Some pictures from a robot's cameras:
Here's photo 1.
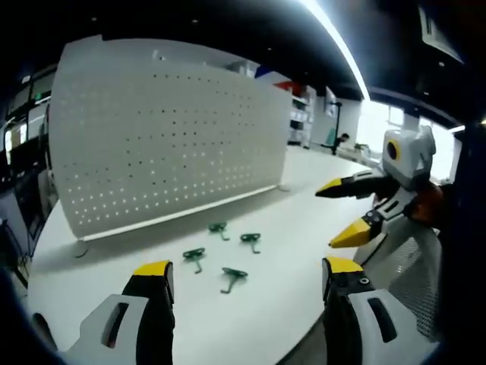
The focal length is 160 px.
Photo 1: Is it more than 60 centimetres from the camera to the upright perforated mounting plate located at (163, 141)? nope
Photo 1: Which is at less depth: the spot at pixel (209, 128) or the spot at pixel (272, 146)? the spot at pixel (209, 128)
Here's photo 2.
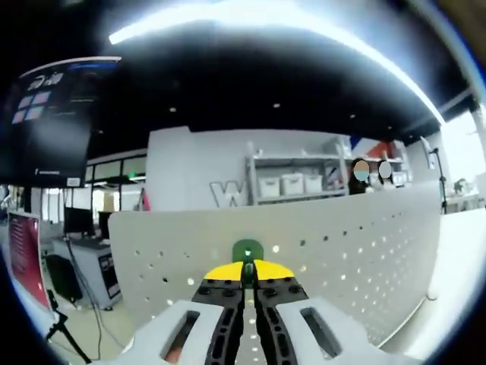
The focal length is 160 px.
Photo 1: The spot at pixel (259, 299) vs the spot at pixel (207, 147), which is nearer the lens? the spot at pixel (259, 299)
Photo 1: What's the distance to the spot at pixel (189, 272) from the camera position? 24 centimetres
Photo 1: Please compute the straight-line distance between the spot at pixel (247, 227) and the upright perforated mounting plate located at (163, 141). 27 centimetres
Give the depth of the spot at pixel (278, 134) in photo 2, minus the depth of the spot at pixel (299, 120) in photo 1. -99 centimetres
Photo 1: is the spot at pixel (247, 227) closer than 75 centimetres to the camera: yep
